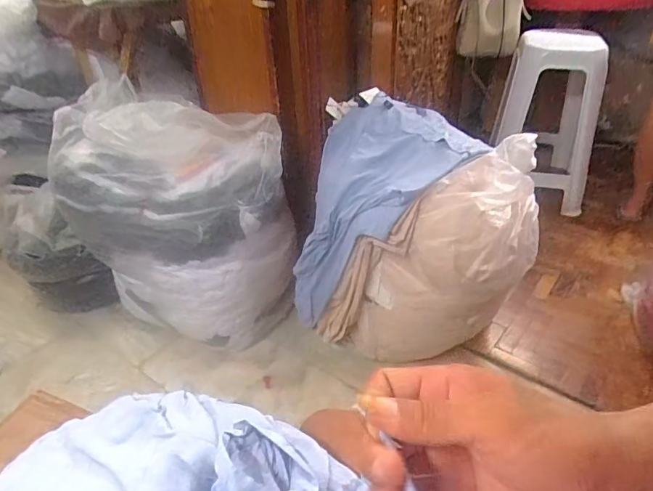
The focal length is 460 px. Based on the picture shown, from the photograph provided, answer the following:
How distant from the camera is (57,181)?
1.103m

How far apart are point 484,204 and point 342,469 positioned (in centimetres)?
66.3

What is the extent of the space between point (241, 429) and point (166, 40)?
1243mm

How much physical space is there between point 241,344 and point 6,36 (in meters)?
1.114

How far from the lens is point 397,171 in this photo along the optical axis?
1.059 metres

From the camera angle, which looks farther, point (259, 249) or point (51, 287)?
point (51, 287)

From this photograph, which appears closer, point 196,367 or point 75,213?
point 75,213

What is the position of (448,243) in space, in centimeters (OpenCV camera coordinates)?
(25.8, -0.4, 98.0)

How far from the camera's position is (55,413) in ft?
2.058

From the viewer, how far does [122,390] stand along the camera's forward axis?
3.935 ft

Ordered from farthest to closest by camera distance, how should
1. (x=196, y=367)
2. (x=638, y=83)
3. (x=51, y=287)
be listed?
1. (x=638, y=83)
2. (x=51, y=287)
3. (x=196, y=367)

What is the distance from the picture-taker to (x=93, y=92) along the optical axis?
1155mm

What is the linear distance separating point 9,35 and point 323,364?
1.304m

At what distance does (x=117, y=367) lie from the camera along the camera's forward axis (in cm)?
126.0

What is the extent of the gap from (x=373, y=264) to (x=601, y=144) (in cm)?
173.9

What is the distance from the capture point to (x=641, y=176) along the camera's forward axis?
65.02 inches

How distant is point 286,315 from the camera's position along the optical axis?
1360 millimetres

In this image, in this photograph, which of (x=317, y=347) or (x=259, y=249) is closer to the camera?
(x=259, y=249)

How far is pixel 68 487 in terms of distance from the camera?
41.4 cm

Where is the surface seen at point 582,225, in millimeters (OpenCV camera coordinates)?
(956, -74, 1719)

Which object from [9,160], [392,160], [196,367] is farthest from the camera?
[9,160]

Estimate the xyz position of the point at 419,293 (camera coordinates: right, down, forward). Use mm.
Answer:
(208, 108, 1034)

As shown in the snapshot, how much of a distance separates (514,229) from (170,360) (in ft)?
3.119
